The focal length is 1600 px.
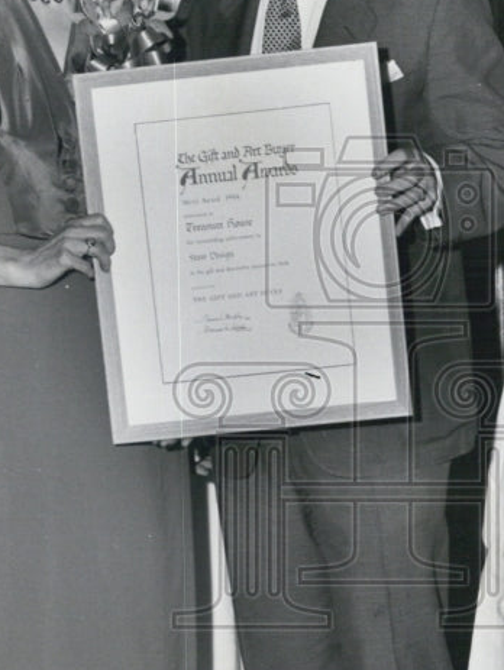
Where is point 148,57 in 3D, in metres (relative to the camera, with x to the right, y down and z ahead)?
(-0.14, -0.37, 2.14)

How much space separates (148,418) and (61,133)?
1.31ft

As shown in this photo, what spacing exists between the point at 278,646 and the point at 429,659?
0.69 feet

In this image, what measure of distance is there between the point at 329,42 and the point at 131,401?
55 cm

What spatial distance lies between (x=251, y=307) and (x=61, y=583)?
0.46 meters

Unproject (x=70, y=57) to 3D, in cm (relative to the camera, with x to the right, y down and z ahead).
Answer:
(-24, -37, 215)

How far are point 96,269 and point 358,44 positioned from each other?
46 cm

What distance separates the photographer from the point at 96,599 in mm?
2178

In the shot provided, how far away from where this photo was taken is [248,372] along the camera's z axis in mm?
2133

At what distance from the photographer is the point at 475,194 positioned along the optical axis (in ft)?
7.18

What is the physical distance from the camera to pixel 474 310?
7.22 ft

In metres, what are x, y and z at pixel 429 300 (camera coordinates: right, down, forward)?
(0.24, -0.05, 2.17)

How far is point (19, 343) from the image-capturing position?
85.1 inches

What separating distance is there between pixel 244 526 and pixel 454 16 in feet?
2.46

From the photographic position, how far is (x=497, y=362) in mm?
2195

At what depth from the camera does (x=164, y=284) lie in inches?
84.0

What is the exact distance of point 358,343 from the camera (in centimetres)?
214

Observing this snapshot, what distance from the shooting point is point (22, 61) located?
2147mm
